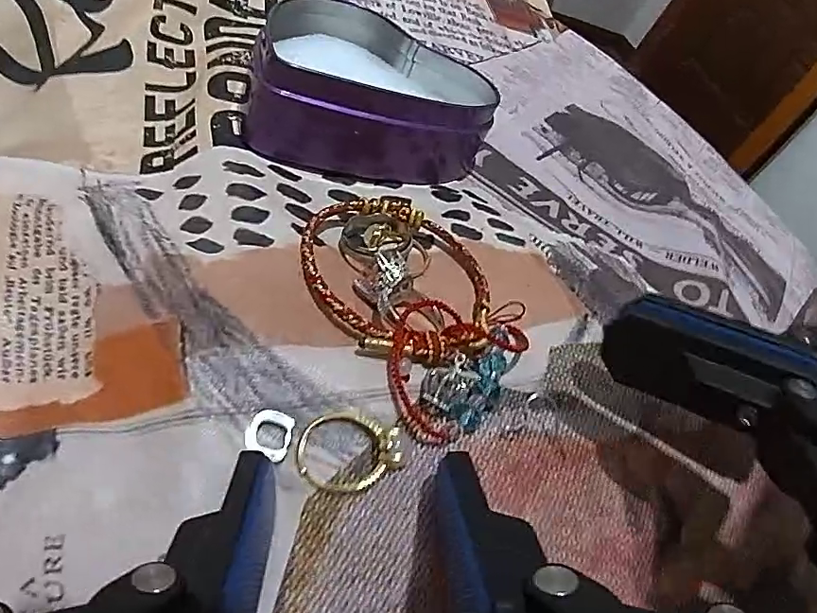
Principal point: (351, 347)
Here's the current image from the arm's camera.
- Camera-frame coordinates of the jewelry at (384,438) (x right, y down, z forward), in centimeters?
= 0.6, 2.7, 13.4
